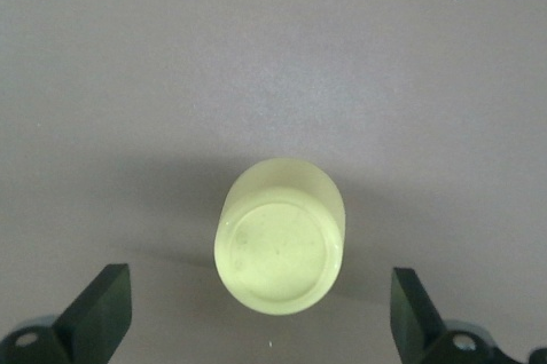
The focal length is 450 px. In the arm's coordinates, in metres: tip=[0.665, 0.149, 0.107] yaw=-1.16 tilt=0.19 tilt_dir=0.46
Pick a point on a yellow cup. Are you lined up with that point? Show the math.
Yellow cup: at (281, 247)
Spot straight below the gripper: (269, 259)
Offset right in the image ≈ 0.006 m
Offset up in the image ≈ 0.005 m
Image right, in the arm's axes = (cos(yaw), sin(yaw)) = (cos(-1.16), sin(-1.16)) = (0.399, -0.917)
Image up, in the arm's axes = (-sin(yaw), cos(yaw)) = (0.917, 0.399)
Move = offset right * image right + offset up * image up = 0.006 * (0.399, -0.917) + 0.005 * (0.917, 0.399) = (0.007, -0.004) m
Goal = tip + move = (0.665, 0.149) + (0.007, -0.004) = (0.672, 0.145) m
Distance to move = sqrt(0.007^2 + (-0.004)^2) = 0.008 m
Lined up (within 0.02 m)? 0.008 < 0.02, so yes
